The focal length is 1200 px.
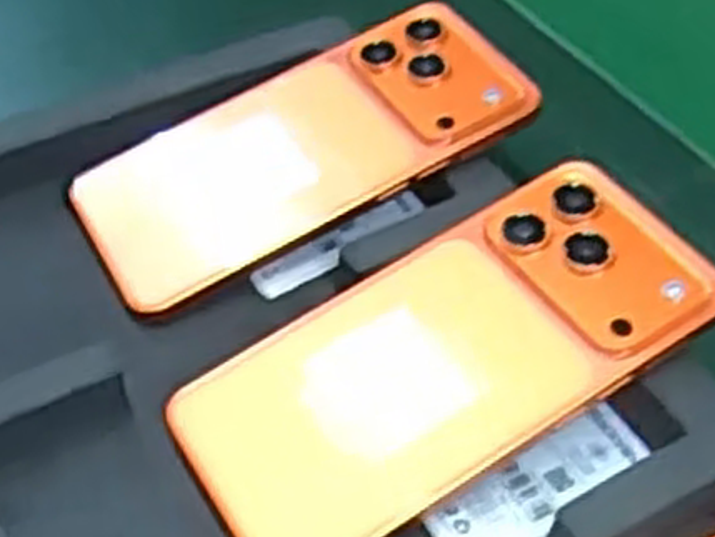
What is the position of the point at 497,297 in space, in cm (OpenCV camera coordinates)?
(4.4, 0.9, 38.2)

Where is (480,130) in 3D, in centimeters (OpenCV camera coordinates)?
(4.3, -4.9, 42.6)

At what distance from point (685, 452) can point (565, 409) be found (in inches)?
1.36

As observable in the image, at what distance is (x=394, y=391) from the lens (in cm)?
36.3

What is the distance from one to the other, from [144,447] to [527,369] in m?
0.117

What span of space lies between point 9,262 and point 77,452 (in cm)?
9.2

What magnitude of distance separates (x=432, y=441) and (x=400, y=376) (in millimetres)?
26

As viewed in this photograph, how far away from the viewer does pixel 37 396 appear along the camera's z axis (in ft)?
1.188

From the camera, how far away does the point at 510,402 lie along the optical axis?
1.164 ft

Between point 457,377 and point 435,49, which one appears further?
point 435,49

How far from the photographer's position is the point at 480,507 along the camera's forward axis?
357mm

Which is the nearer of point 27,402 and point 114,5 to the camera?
point 27,402

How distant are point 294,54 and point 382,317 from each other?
0.139m

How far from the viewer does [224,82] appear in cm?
46.4

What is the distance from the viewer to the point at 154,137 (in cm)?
44.9

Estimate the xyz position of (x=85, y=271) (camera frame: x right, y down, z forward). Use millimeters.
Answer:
(-95, 1, 417)

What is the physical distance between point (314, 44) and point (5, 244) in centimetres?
14.5

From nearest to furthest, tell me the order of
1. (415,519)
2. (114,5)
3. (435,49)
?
(415,519)
(435,49)
(114,5)

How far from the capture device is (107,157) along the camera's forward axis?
446 millimetres

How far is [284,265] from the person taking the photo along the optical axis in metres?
0.417

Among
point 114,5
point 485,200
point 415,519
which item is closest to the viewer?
point 415,519

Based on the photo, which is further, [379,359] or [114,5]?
[114,5]

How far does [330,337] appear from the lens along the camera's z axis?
37.9cm
